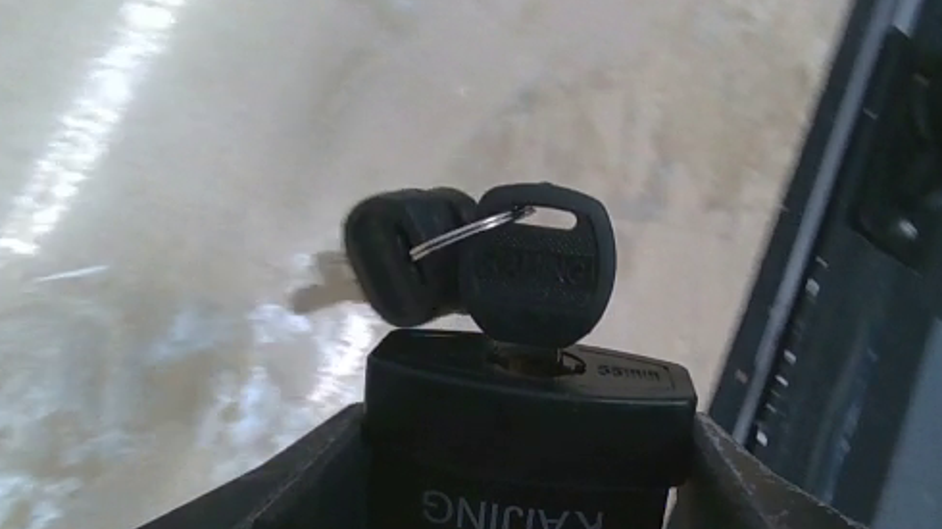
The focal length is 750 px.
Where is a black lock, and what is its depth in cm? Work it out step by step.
Position in the image: (523, 479)
Endpoints: (372, 467), (666, 503)
Size in pixels = √((666 - 372)² + (503 - 467)²) = 296 px
Real size ≈ 5.0 cm
Distance from the camera = focal length · real size / size in pixels = 750 · 5.0 / 296 = 12.7 cm
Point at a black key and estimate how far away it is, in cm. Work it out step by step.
Position in the image: (537, 281)
Endpoints: (537, 185), (537, 347)
Size in pixels = 347 - 185 = 162 px
Real size ≈ 2.8 cm
Distance from the camera = focal length · real size / size in pixels = 750 · 2.8 / 162 = 13.0 cm
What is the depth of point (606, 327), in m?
0.353
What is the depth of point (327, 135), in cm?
28.2
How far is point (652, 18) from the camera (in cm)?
36.2
